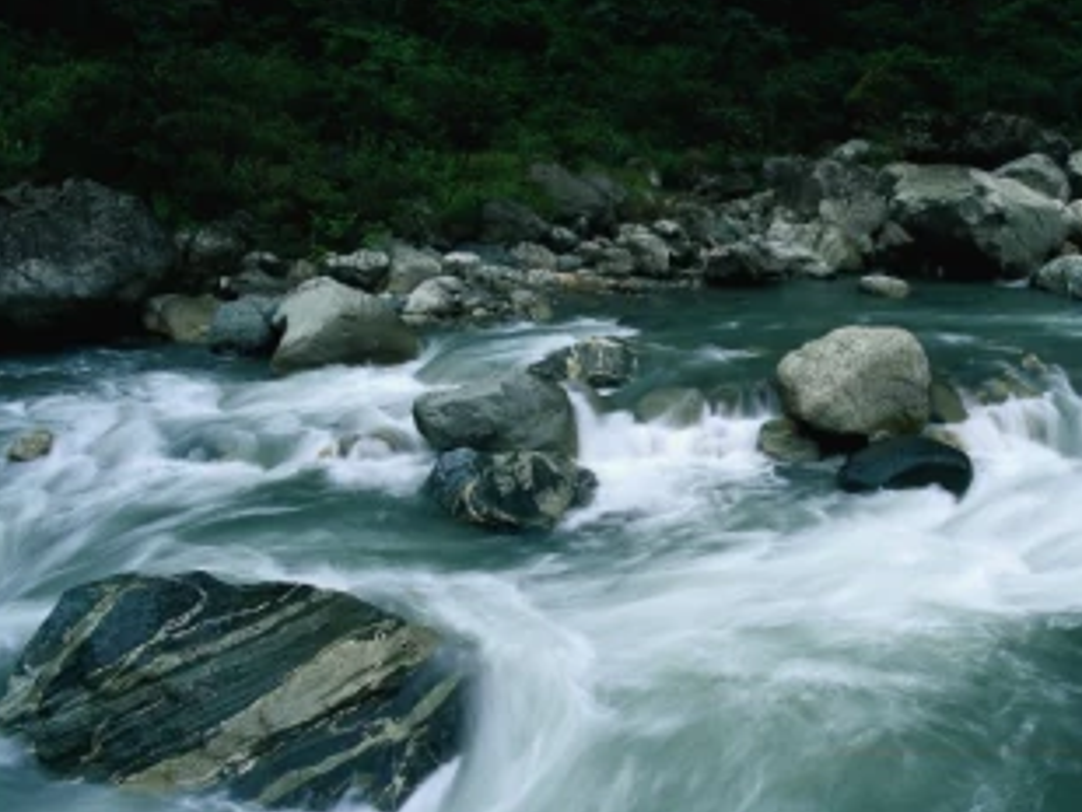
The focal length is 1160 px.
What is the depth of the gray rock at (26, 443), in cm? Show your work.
Edge pixels: (5, 454), (54, 437)
Real size ≈ 39.0 cm
Size in the image = √((54 − 5)² + (454 − 437)²) = 52 px
Distance = focal length × real size ÷ size in the image = 1160 × 39.0 ÷ 52 = 870.0 cm
